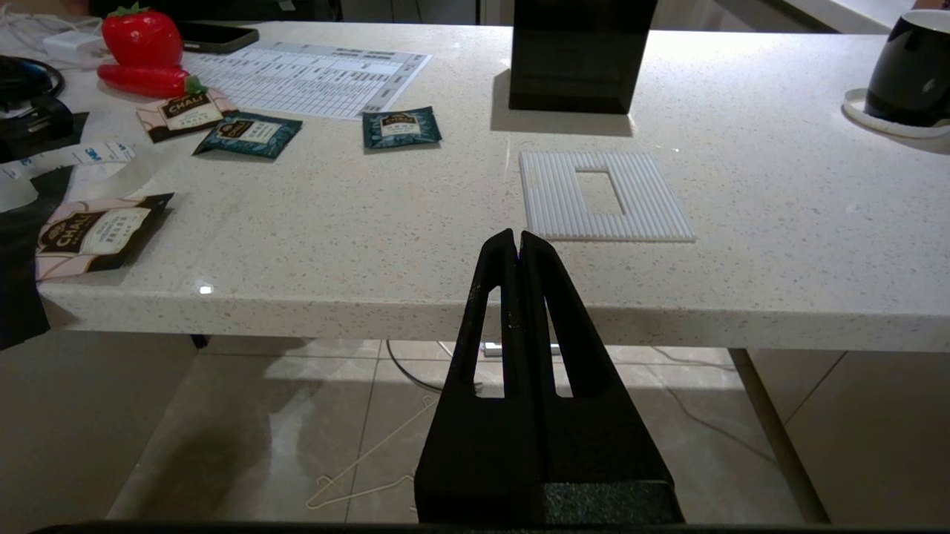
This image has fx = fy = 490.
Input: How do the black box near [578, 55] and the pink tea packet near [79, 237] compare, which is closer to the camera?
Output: The pink tea packet
